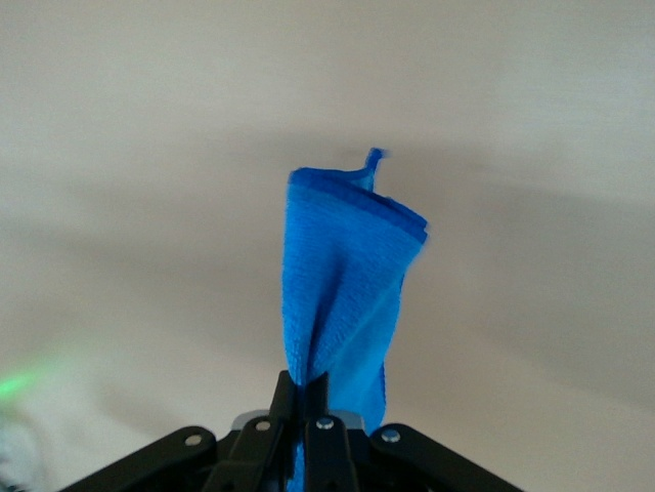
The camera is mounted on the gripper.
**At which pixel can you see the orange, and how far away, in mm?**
I don't see an orange.

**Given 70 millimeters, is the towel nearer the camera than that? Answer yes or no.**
No

